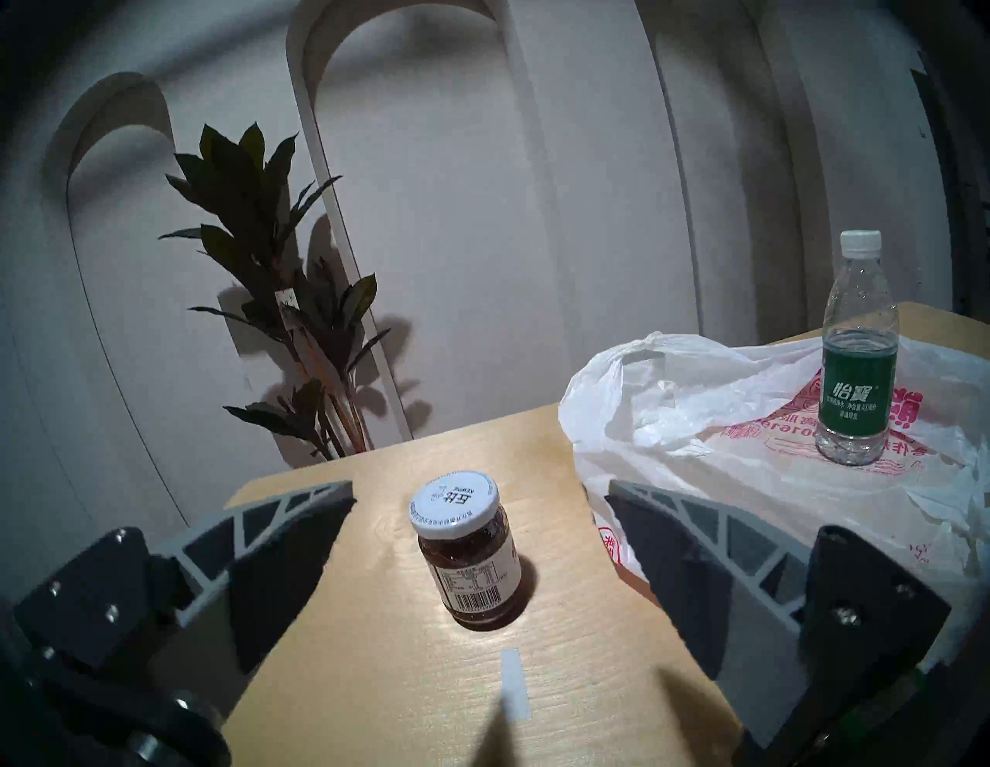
Compute the real length of the jar at (458,517). [cm]
=> 9.6
Of the two, the bottle at (854,358) and the jar at (458,517), which is closest to the camera?
=> jar
To grasp the jar at (458,517), what opening width is needed? [cm]
=> 5.3
Order the small plant at (232,182) and the bag at (685,414) by distance to the camera: which is closest?
=> bag
